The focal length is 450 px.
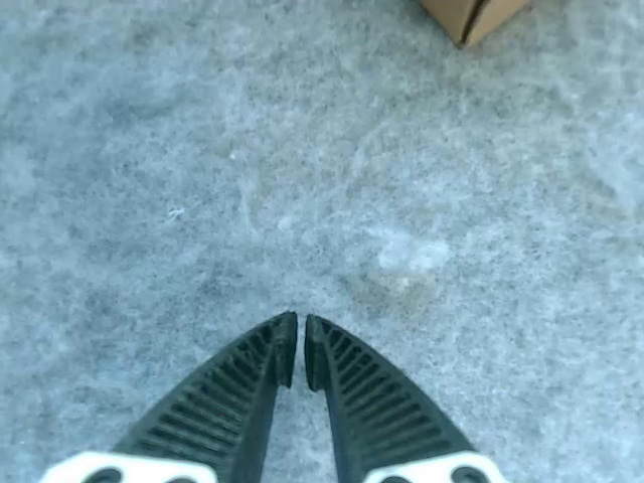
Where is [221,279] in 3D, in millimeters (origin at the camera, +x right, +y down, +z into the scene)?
(-35, 12, 141)

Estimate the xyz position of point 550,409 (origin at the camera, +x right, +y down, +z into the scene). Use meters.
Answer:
(0.062, 0.048, 0.131)

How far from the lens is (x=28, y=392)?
13.9 cm

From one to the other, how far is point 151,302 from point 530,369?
4.56 inches

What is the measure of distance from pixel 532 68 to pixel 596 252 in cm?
6.1

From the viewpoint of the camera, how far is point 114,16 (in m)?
0.157

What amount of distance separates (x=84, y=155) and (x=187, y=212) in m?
0.041

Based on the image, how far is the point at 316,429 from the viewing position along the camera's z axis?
0.133 m

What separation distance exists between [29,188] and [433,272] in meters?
0.134

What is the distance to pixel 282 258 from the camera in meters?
0.141

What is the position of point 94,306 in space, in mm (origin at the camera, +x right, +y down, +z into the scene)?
(-75, 20, 142)

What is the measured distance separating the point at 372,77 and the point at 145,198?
0.274 feet

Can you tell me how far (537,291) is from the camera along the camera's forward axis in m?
0.136

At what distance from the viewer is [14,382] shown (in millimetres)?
139

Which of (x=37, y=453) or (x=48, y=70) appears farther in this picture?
(x=48, y=70)

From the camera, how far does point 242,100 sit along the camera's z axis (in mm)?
150

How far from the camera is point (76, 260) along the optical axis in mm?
145

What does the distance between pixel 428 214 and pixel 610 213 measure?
0.054 m

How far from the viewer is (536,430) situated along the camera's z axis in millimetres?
130

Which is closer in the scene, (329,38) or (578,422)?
(578,422)
